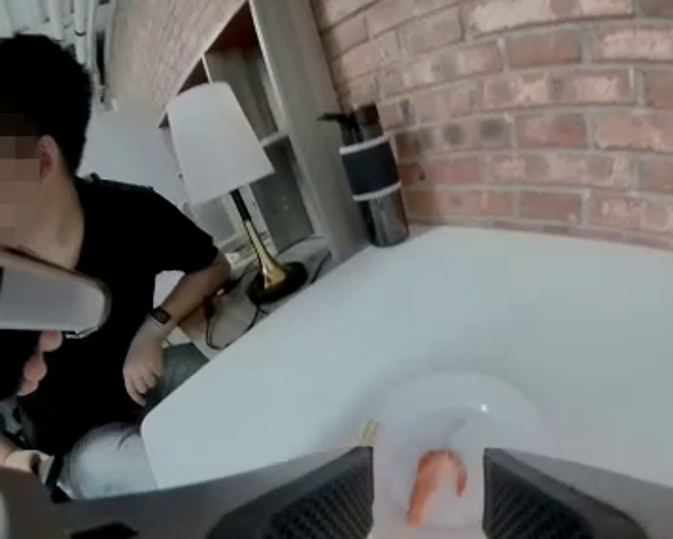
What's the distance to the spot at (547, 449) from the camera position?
13.1 centimeters
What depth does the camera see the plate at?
19.5 centimeters
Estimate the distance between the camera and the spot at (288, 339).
38.1 centimeters
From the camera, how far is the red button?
not in the image
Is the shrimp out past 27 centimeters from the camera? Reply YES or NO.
NO
